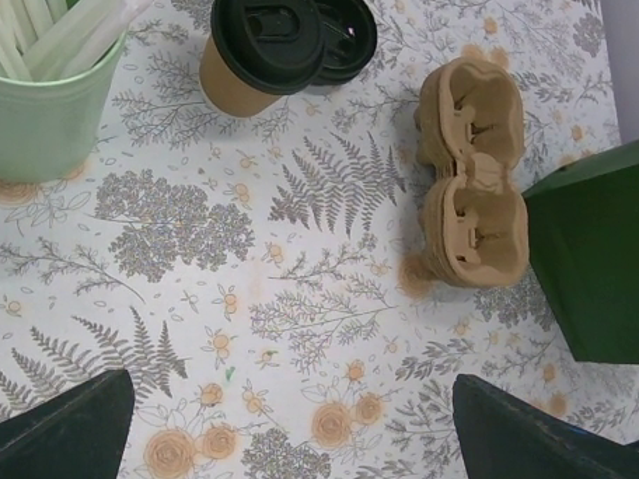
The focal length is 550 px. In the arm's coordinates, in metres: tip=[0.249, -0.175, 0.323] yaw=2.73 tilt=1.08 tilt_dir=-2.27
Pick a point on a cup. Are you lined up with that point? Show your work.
Cup: at (28, 132)
Going straight down, the gripper lands at: (105, 388)
Gap right in the picture ~ -0.067 m
Gap up in the picture ~ 0.146 m
Picture right, in the arm's axes = (cos(yaw), sin(yaw)) = (cos(2.73), sin(2.73)) = (-0.916, 0.400)
Picture up, in the arm's axes = (-sin(yaw), cos(yaw)) = (-0.400, -0.916)
Move = gap right * picture right + gap up * picture up = -0.067 * (-0.916, 0.400) + 0.146 * (-0.400, -0.916) = (0.003, -0.161) m
Target = tip + move = (0.249, -0.175) + (0.003, -0.161) = (0.252, -0.336) m
Length of the move = sqrt(0.003**2 + (-0.161)**2) = 0.161 m
Lined up (within 0.02 m)? 0.161 >= 0.02, so no
